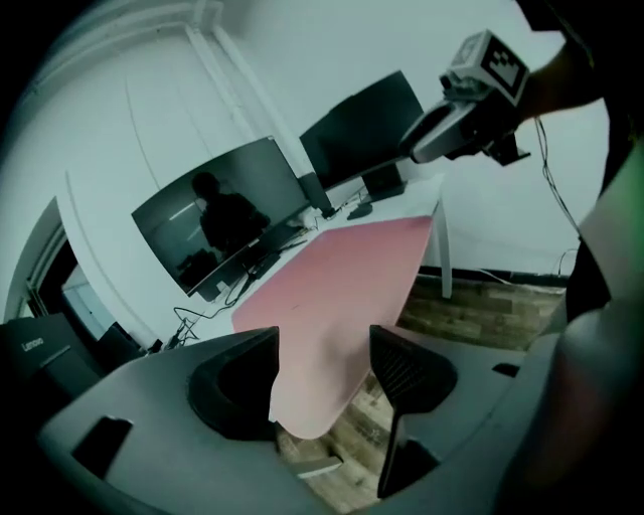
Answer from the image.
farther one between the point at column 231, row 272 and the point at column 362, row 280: point at column 231, row 272
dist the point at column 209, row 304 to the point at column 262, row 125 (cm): 100.6
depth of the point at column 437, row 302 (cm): 86.2
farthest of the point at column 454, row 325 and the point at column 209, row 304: point at column 454, row 325
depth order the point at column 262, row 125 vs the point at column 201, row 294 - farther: point at column 262, row 125
